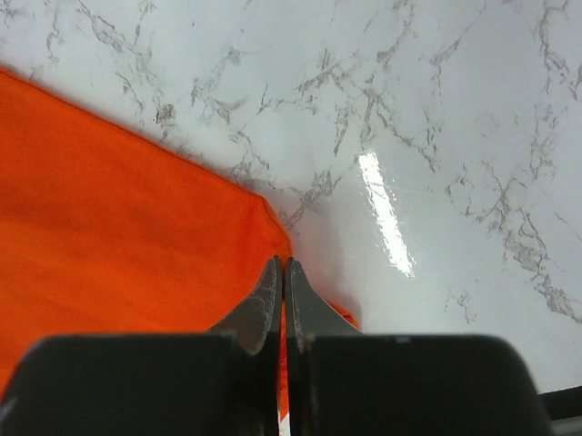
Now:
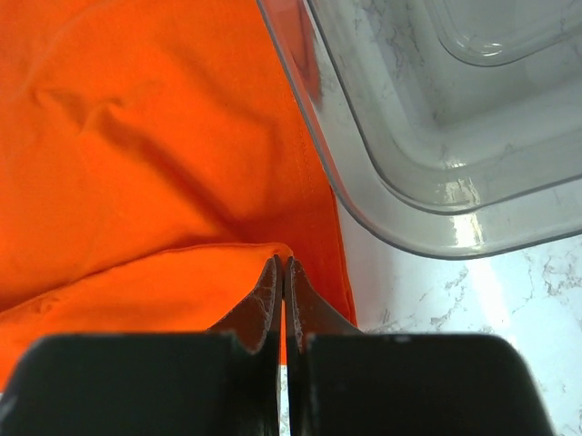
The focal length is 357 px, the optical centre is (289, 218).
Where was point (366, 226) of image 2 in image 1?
moved
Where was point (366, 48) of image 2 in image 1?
out of view
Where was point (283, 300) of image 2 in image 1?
on the gripper
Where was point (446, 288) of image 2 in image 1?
[394, 10]
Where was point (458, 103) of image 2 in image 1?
out of view
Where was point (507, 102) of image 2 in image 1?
out of view
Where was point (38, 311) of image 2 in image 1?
out of view
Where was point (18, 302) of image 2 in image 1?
out of view
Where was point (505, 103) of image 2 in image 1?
out of view
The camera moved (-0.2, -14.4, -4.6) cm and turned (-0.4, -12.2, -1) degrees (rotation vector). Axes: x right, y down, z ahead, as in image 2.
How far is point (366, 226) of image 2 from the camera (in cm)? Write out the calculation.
Same point in image 1: it moved, so can't triangulate
Depth by eye ≈ 12.1 cm
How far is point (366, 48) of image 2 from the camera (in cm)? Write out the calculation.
Same point in image 1: out of view, so can't triangulate
Depth by eye ≈ 19.1 cm
